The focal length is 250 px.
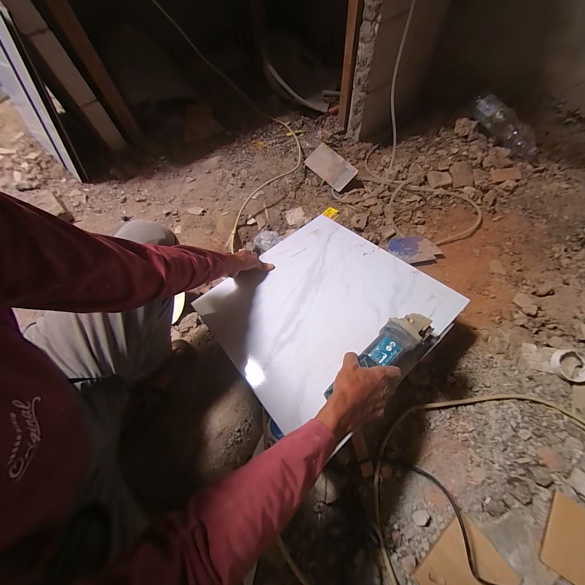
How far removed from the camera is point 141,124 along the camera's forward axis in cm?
121.5

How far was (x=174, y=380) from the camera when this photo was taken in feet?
1.998

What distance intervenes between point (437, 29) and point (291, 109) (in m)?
0.684

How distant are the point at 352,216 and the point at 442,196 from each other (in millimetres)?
353

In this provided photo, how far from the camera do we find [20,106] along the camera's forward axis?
157.4 cm

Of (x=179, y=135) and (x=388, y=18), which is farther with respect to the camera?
(x=179, y=135)

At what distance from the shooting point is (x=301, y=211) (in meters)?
0.957

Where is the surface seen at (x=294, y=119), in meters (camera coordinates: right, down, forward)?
(0.010, -0.897, 1.278)

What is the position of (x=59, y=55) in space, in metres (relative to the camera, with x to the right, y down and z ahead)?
(-0.852, -0.866, 0.900)

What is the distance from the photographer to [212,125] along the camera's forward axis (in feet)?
4.081

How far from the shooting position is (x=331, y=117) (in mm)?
1227

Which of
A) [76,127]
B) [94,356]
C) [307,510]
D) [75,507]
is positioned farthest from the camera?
[76,127]

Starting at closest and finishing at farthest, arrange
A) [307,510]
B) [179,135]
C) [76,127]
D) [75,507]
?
[75,507]
[307,510]
[179,135]
[76,127]

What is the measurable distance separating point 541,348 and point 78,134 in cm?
239.5

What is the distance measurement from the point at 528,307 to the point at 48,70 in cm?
179.8

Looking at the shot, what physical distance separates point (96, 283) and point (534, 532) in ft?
2.908

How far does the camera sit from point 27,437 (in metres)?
0.214

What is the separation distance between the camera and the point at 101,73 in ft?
3.368

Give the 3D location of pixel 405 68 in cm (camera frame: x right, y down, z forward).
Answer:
(50.6, -100.6, 110.3)

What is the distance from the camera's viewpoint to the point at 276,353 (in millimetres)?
556

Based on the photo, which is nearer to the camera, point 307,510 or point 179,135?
point 307,510

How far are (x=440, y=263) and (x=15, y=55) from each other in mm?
1668

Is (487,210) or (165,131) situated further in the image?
(165,131)
